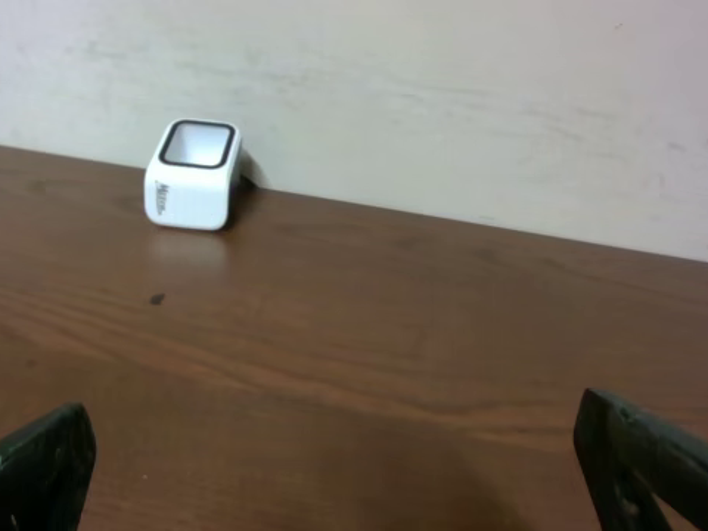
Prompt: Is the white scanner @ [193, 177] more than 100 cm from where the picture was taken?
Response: no

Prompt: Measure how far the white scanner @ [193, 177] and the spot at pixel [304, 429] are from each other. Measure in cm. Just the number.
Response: 28.3

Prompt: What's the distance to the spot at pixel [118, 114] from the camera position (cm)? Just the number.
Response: 58.2

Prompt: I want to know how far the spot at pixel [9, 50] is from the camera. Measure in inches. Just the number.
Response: 22.1

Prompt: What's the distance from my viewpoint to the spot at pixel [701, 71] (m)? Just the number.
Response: 0.478

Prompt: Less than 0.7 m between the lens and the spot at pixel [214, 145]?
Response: yes

